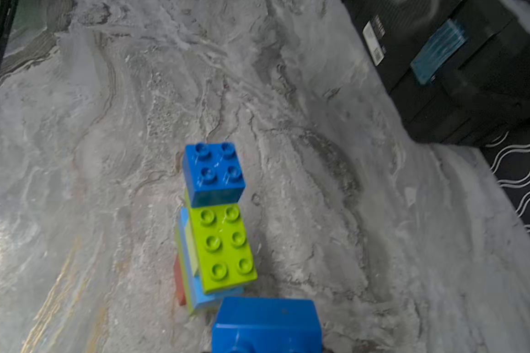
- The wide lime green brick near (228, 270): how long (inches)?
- 1.9 inches
